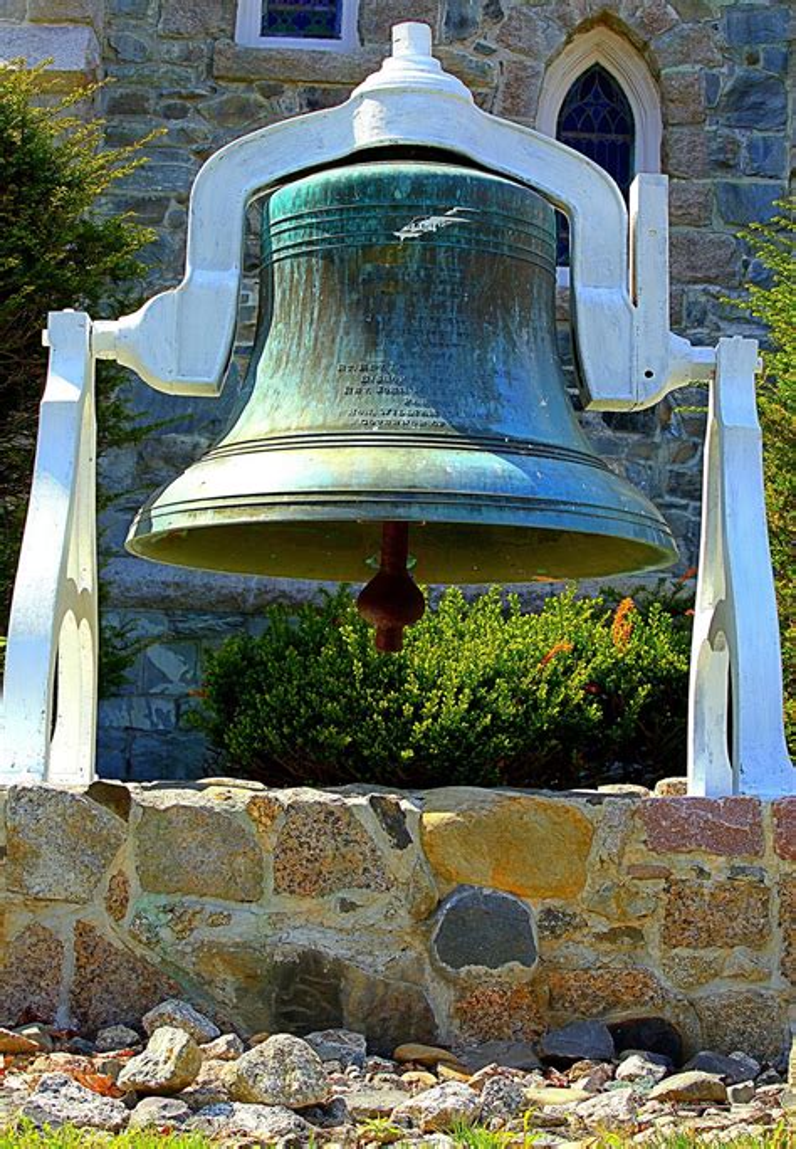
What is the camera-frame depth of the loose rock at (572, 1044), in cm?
355.5
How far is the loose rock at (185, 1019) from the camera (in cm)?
342.4
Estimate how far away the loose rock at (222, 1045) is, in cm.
335.5
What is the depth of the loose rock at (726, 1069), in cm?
351.2
